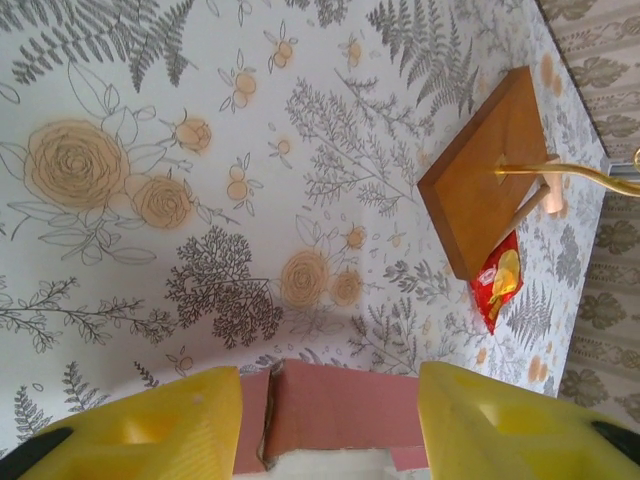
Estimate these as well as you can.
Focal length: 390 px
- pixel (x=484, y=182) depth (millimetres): 378
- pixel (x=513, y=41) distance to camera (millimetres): 423
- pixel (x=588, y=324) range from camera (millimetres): 700
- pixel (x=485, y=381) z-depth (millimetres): 80
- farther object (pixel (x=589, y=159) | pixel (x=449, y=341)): pixel (x=589, y=159)
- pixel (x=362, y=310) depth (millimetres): 309
